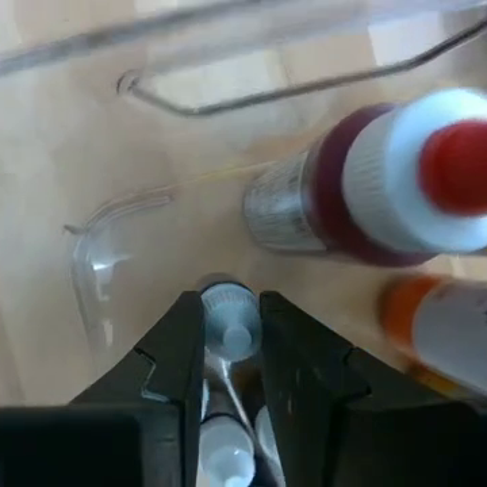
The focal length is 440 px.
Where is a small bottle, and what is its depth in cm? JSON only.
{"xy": [410, 188], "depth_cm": 7.4}
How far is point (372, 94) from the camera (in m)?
0.175
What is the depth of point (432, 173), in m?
0.071
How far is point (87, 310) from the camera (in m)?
0.165
